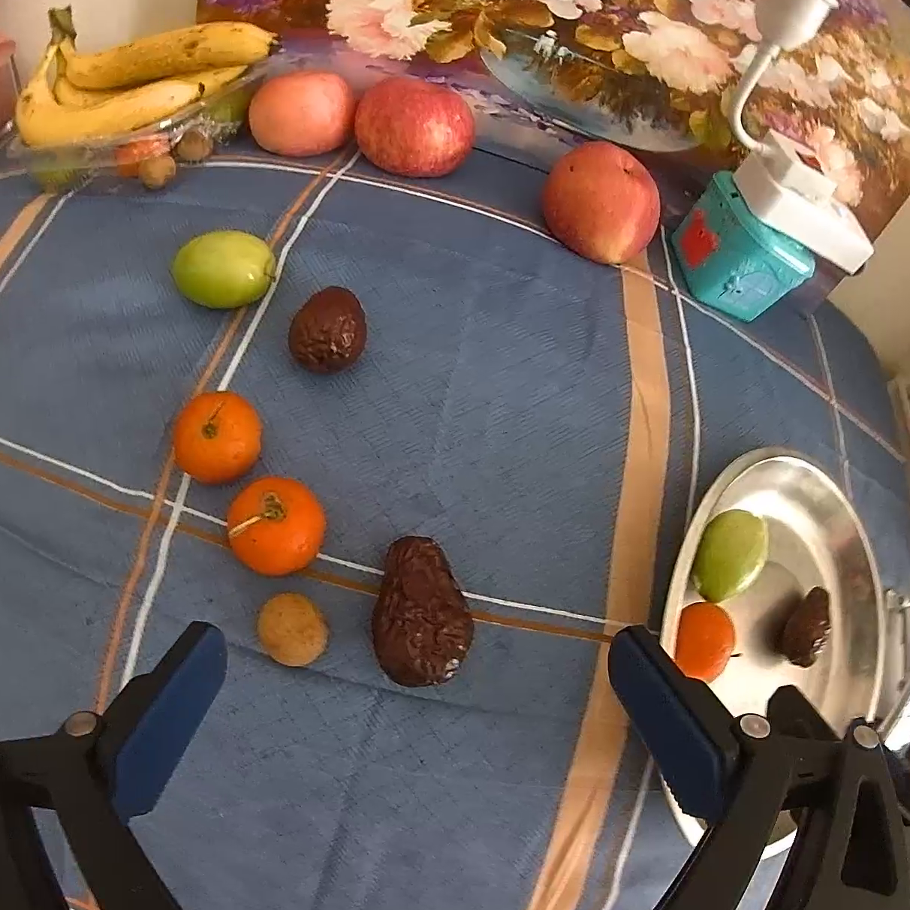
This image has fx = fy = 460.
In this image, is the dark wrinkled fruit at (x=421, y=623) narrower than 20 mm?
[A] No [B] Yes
[A]
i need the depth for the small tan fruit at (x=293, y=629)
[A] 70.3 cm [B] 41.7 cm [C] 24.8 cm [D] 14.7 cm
[D]
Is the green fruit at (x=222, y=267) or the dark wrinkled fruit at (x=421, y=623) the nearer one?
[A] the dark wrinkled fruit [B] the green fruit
[A]
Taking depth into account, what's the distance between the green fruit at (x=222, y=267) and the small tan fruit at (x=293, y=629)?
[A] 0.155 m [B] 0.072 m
[A]
